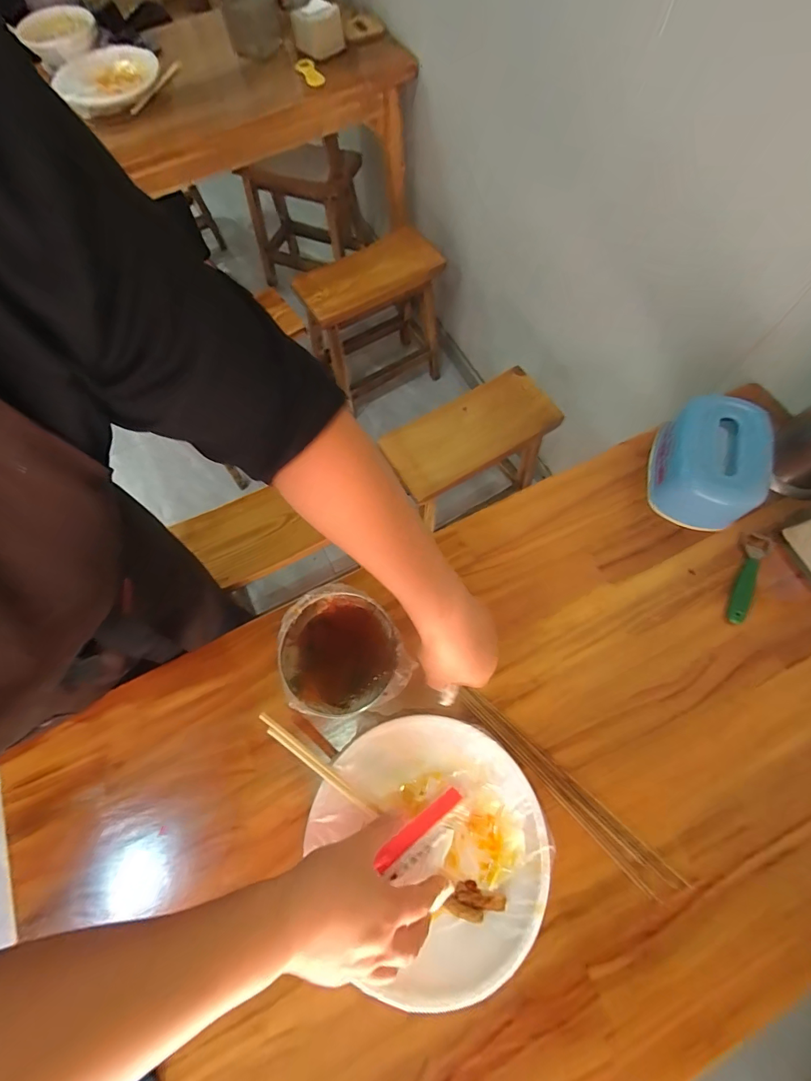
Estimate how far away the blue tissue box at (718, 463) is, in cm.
55.6
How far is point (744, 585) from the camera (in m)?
0.53
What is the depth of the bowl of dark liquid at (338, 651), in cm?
50.0
